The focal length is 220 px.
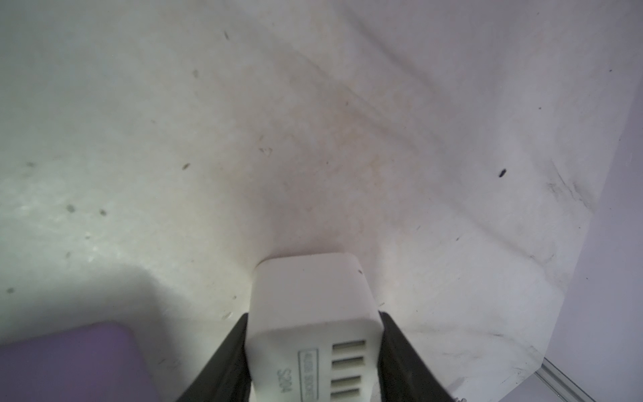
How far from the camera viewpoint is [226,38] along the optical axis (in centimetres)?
6.3

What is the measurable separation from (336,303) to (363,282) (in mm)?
17

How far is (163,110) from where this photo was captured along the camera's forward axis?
6.5 centimetres

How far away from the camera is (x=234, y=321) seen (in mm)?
107

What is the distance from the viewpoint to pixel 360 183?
0.330 feet

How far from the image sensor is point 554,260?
23.0 centimetres

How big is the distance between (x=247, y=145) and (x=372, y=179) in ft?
0.182

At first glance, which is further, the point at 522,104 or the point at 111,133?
the point at 522,104

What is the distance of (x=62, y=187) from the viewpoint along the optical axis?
6.3cm

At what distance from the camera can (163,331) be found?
9.5 cm

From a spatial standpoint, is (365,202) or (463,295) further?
(463,295)

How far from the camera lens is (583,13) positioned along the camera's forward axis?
0.108 metres

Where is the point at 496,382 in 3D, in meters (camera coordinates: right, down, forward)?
(0.294, 0.282, 0.368)

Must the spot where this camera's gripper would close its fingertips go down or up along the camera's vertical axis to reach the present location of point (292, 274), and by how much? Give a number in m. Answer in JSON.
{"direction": "up", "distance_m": 0.021}

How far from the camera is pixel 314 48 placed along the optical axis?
0.072 meters

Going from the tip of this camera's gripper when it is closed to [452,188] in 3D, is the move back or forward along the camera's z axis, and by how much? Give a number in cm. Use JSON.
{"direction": "forward", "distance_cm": 3.0}

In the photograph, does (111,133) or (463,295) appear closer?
(111,133)

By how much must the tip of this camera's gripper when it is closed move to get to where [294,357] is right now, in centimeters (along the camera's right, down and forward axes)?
(-0.8, -0.1, -2.1)

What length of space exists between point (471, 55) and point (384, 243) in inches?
3.51

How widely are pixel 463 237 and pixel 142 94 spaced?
0.584 feet

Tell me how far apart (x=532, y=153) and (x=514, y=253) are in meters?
0.091

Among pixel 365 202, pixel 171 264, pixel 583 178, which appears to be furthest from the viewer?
pixel 583 178

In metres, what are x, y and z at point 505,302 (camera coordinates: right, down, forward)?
(0.192, 0.099, 0.229)

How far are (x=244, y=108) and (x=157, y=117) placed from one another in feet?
0.080

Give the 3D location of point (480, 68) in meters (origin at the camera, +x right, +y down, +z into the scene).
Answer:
(0.072, -0.054, 0.099)

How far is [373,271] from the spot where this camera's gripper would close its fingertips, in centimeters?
4.8

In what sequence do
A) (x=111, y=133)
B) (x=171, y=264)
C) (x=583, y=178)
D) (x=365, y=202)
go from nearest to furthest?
(x=111, y=133), (x=171, y=264), (x=365, y=202), (x=583, y=178)
